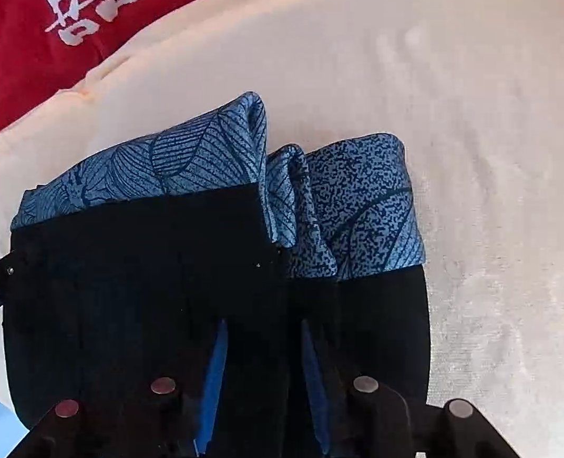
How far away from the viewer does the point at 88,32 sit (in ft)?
0.850

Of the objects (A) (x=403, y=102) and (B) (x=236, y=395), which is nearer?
(B) (x=236, y=395)

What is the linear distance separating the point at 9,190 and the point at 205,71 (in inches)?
14.07

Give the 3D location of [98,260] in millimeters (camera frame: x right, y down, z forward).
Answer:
(-92, 15, 144)

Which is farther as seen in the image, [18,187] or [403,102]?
[18,187]

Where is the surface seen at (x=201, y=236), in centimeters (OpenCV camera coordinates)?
(-3.0, 0.3, 11.9)

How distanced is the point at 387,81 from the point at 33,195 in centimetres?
25.5

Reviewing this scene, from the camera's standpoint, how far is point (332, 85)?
18.6 cm

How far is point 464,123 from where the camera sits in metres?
0.150

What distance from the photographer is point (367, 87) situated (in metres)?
0.176

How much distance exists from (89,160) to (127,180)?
46 mm

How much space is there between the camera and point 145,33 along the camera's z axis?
0.271 m

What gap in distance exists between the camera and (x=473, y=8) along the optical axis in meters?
0.157

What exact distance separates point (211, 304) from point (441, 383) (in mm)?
114

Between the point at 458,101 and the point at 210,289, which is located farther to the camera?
the point at 458,101

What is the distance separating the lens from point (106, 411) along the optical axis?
6.8cm

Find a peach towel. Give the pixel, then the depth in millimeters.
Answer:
(506, 148), 139 millimeters

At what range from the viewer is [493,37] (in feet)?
0.493
